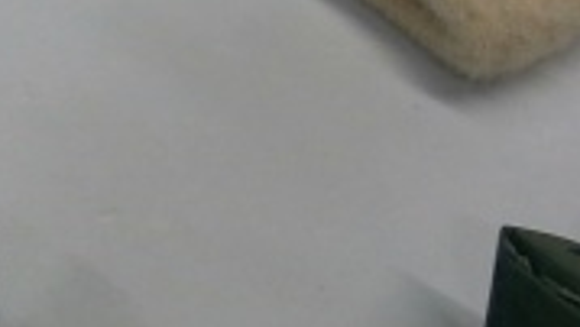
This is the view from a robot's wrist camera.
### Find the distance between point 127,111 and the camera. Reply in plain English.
Roughly 5.0 inches from the viewpoint.

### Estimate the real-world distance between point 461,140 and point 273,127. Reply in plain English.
Estimated: 1.3 inches.

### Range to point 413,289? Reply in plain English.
Approximately 4.6 inches.

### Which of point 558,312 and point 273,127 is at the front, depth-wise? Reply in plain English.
point 558,312

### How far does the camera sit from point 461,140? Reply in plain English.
Around 5.3 inches.

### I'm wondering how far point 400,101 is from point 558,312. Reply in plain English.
About 2.6 inches apart.

